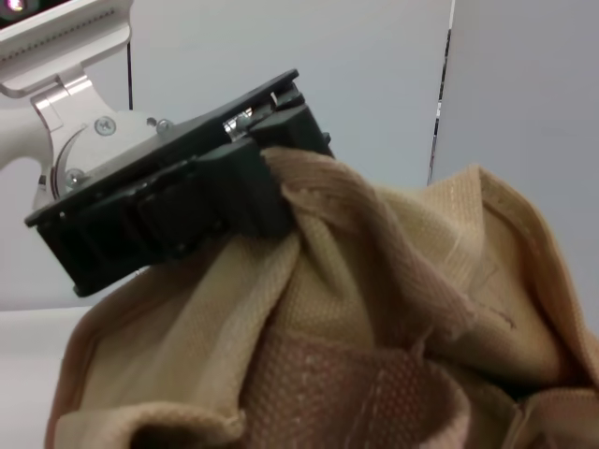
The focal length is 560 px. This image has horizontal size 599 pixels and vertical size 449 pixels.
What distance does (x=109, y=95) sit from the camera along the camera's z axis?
0.663m

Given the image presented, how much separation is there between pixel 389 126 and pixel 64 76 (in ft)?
1.774

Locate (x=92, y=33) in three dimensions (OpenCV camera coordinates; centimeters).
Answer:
(-9.9, -9.0, 26.6)

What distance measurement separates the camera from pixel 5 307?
0.701m

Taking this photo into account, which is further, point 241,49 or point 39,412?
point 241,49

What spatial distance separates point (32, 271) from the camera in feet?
2.281

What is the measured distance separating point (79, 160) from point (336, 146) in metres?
0.507

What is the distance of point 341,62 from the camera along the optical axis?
0.710 metres

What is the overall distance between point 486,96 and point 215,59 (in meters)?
0.330

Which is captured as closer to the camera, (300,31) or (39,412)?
(39,412)

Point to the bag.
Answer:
(393, 300)

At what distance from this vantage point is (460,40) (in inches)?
28.72

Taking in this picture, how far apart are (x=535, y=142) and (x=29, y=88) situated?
1.730ft

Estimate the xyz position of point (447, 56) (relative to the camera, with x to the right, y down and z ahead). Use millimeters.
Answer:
(185, -220, 742)

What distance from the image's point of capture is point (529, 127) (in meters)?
0.635

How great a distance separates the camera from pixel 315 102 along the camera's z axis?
2.363ft

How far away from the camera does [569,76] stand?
22.60 inches
